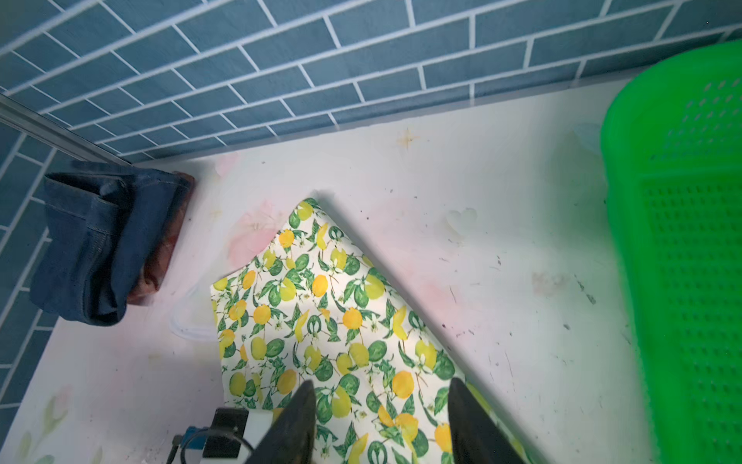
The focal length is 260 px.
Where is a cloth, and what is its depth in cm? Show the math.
Pixel: (112, 207)
Endpoints: (98, 325), (119, 165)
Size in the image = sqrt((119 - 98)**2 + (325 - 165)**2) = 161 px
Physical size ~ 24.5 cm
Distance = focal length * physical size / size in the image = 260 * 24.5 / 161 = 39.6 cm
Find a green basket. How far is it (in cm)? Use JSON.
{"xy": [671, 137], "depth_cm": 22.0}
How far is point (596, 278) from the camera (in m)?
0.243
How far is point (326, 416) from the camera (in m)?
0.268
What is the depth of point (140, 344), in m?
0.394
